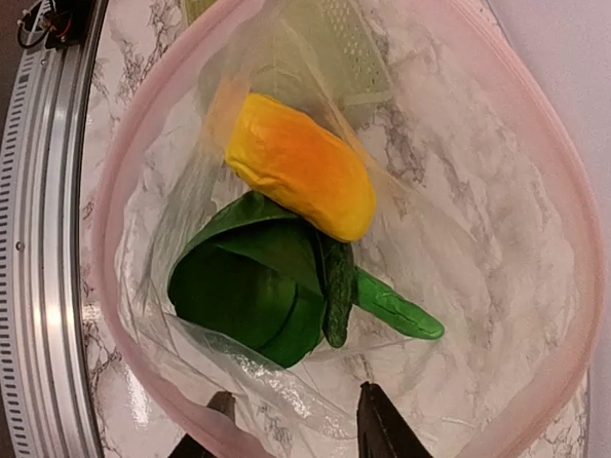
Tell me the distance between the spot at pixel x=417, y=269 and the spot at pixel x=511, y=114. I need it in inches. The spot at pixel x=417, y=269 and the spot at pixel x=511, y=114 sit about 12.6 inches from each other.
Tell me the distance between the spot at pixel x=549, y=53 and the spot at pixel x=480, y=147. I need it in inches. The spot at pixel x=549, y=53 and the spot at pixel x=480, y=147 sit about 10.4 inches from each other.
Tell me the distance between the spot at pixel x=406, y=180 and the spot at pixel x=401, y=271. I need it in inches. The spot at pixel x=406, y=180 and the spot at pixel x=401, y=271 sit about 4.5 inches from each other.
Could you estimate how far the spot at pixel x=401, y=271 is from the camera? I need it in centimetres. Relative to the camera, the spot at pixel x=401, y=271 sits at a depth of 40.3 centimetres.
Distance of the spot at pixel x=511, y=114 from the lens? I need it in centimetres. The camera is separated from the spot at pixel x=511, y=114 by 49.1 centimetres.
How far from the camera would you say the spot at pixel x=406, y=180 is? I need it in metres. The spot at pixel x=406, y=180 is at a depth of 0.429 metres.
